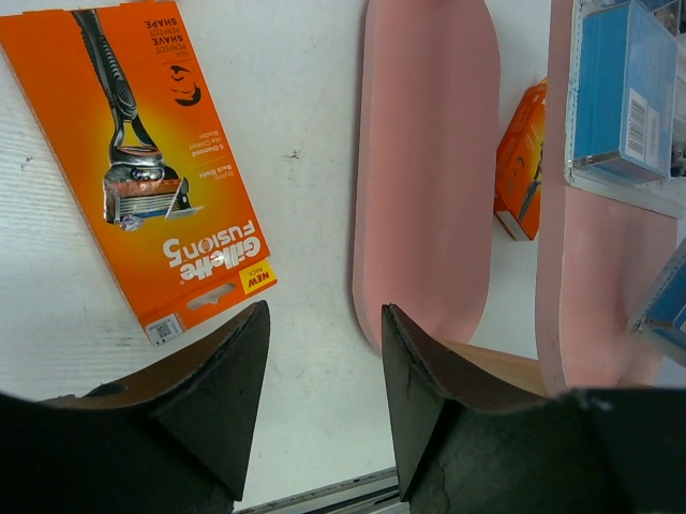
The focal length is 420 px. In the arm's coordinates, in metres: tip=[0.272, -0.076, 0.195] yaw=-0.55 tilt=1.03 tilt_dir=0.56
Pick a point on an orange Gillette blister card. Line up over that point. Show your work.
Orange Gillette blister card: pixel (110, 79)
Spot straight below the gripper: (192, 284)
Offset right in the image ≈ -0.050 m
Offset up in the image ≈ 0.121 m
Image right, in the arm's axes = (cos(yaw), sin(yaw)) = (cos(-0.55), sin(-0.55)) = (0.853, -0.523)
Image up, in the arm's axes = (-sin(yaw), cos(yaw)) = (0.523, 0.853)
Move = offset right × image right + offset up × image up = -0.050 × (0.853, -0.523) + 0.121 × (0.523, 0.853) = (0.021, 0.129) m
Goal = tip + move = (0.272, -0.076) + (0.021, 0.129) = (0.293, 0.053) m
Distance to move = √(0.021² + 0.129²) = 0.131 m
Already lined up (within 0.02 m)? 0.131 ≥ 0.02, so no
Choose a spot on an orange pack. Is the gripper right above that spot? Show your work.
Orange pack: pixel (520, 149)
Spot straight below the gripper: (192, 284)
Offset right in the image ≈ 0.379 m
Offset up in the image ≈ 0.150 m
Image right, in the arm's axes = (cos(yaw), sin(yaw)) = (cos(-0.55), sin(-0.55)) = (0.853, -0.523)
Image up, in the arm's axes = (-sin(yaw), cos(yaw)) = (0.523, 0.853)
Move = offset right × image right + offset up × image up = 0.379 × (0.853, -0.523) + 0.150 × (0.523, 0.853) = (0.402, -0.070) m
Goal = tip + move = (0.272, -0.076) + (0.402, -0.070) = (0.674, -0.146) m
Distance to move = √(0.402² + (-0.070)²) = 0.408 m
Lined up (within 0.02 m)? 0.408 ≥ 0.02, so no
